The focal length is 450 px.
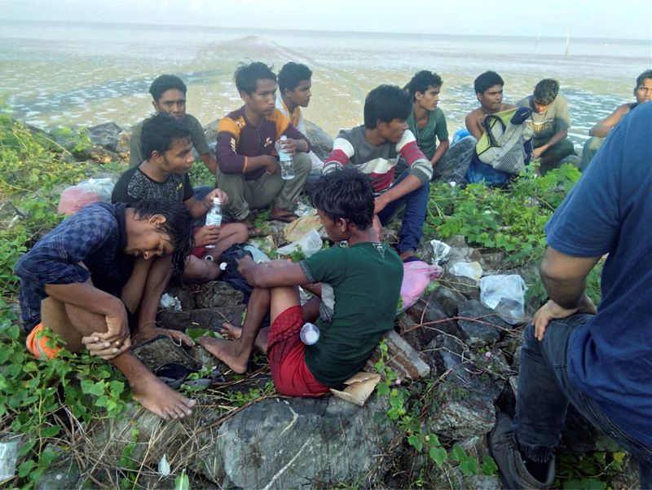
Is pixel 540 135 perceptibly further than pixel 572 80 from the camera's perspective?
No

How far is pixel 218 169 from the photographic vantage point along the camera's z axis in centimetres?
504

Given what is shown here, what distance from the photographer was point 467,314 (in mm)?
3576

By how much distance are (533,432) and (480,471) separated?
468 millimetres

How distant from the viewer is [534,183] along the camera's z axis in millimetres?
5328

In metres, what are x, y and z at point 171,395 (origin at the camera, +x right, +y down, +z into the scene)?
(-0.93, 0.91, 2.73)

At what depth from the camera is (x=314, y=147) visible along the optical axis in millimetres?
7527

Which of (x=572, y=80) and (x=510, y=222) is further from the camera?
(x=572, y=80)

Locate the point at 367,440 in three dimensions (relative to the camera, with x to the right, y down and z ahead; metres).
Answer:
(0.24, 1.15, 2.67)

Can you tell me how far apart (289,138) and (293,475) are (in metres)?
3.78

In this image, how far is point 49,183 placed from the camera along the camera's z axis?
5.41 meters

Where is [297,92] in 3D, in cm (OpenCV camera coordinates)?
(-38, -201, 600)

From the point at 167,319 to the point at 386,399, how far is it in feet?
6.23

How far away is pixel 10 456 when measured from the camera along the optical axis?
8.23ft

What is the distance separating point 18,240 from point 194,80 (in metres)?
14.3

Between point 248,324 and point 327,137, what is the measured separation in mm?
5583

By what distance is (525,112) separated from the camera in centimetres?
593

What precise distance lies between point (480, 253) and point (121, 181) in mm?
3420

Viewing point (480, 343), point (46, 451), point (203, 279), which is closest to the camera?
point (46, 451)

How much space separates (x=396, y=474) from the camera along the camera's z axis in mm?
2670

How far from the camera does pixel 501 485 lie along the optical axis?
2.58 m

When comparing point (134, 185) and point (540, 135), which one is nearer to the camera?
point (134, 185)

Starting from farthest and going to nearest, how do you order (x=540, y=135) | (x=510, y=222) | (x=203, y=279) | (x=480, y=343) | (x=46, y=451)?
(x=540, y=135)
(x=510, y=222)
(x=203, y=279)
(x=480, y=343)
(x=46, y=451)
